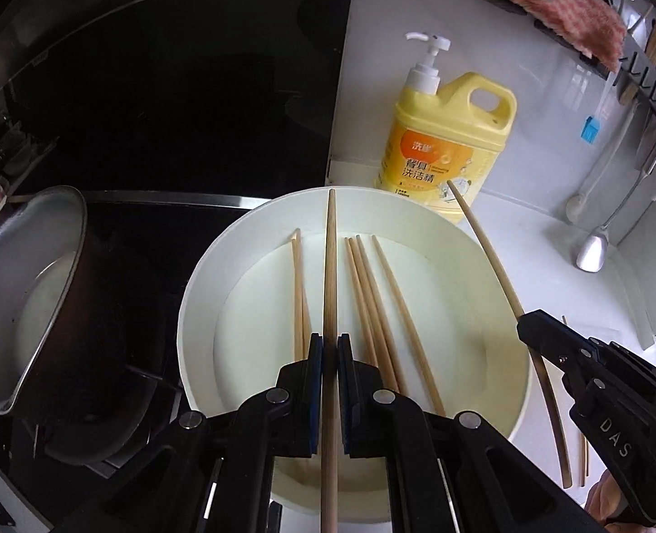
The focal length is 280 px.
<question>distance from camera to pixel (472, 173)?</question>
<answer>Pixel (472, 173) sits about 289 millimeters away.</answer>
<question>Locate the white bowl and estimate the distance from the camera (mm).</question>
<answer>(203, 286), 204 millimeters</answer>
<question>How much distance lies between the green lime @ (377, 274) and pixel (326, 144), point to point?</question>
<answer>The camera can't see the green lime from here.</answer>
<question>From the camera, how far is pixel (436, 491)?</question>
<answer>I'd estimate 40 millimeters.</answer>
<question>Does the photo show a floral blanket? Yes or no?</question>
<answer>No</answer>
